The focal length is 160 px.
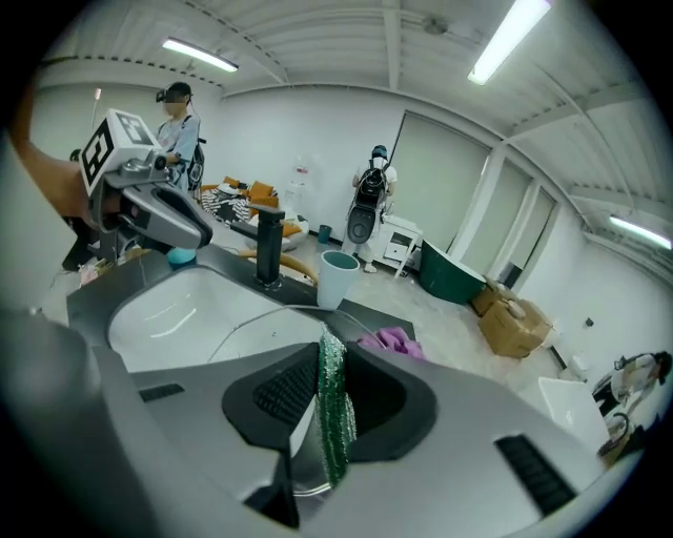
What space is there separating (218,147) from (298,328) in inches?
192.98

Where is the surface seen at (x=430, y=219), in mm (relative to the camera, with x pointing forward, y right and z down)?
(2509, 1632, -864)

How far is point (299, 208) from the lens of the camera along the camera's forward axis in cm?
279.9

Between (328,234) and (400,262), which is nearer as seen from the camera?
(400,262)

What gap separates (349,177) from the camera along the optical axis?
8.349 ft

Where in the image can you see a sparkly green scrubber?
(334, 420)

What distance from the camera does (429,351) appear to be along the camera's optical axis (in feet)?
4.247

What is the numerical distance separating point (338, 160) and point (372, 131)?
0.768m

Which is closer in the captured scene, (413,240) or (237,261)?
(237,261)

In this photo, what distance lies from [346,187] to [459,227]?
7.037 ft

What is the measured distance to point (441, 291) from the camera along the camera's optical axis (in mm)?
2174

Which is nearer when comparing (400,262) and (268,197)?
(400,262)

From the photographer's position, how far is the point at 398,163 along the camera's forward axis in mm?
2285

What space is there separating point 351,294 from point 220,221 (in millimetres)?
2925

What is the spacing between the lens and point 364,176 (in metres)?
1.673

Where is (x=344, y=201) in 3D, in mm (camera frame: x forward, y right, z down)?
(2732, 115, -1204)

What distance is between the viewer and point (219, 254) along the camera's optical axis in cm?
42.3

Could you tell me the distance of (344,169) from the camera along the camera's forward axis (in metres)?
2.514
